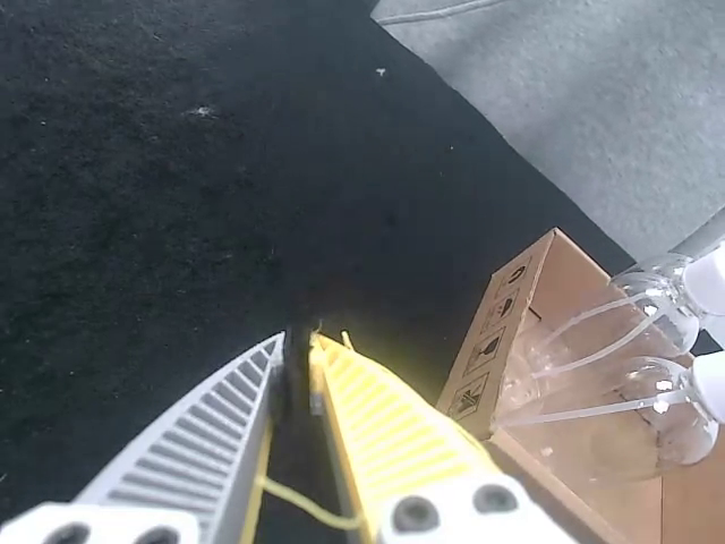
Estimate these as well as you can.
depth from camera for the spot at pixel (656, 282)
Use cm. Roughly is fine. Format: JSON

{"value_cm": 23}

depth from camera for the cardboard box at (510, 329)
Use cm. Roughly is fine. Format: JSON

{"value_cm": 24}

depth from camera for the spot at pixel (633, 166)
Use cm. Roughly is fine. Format: JSON

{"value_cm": 45}

depth from camera for the spot at pixel (520, 503)
Use cm. Roughly is fine. Format: JSON

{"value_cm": 8}

depth from camera for the spot at pixel (494, 439)
Use cm. Roughly is fine. Format: JSON

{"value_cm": 18}

depth from camera for the spot at pixel (506, 460)
Use cm. Roughly is fine. Format: JSON

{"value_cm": 18}

Say the depth of the spot at pixel (92, 421). Use cm. Roughly is fine. Format: JSON

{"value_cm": 17}

